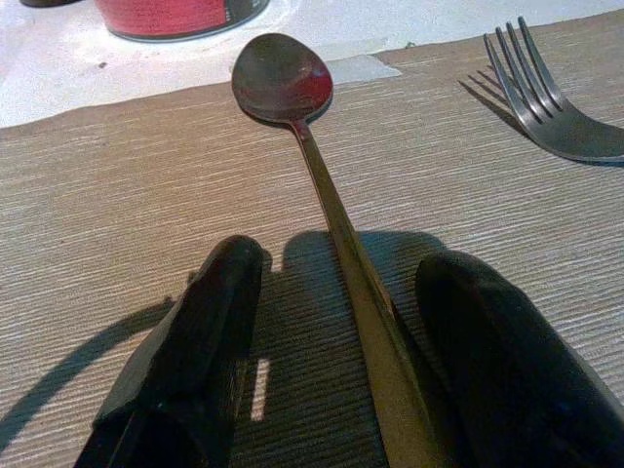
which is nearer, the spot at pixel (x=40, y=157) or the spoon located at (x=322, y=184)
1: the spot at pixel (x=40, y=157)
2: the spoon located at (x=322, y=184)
2: the spoon located at (x=322, y=184)
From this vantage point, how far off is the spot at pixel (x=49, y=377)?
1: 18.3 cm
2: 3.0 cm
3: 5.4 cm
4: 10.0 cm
4: 10.0 cm
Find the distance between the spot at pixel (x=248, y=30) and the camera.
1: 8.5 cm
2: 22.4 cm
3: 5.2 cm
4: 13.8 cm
2: 22.4 cm
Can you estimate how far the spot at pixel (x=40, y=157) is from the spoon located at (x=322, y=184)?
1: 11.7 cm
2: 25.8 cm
1: 11.7 cm
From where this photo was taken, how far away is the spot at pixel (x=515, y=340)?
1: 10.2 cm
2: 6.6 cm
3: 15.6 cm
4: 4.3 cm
2: 6.6 cm
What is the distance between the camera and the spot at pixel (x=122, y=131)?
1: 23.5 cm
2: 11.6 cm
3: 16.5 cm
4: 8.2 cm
3: 16.5 cm
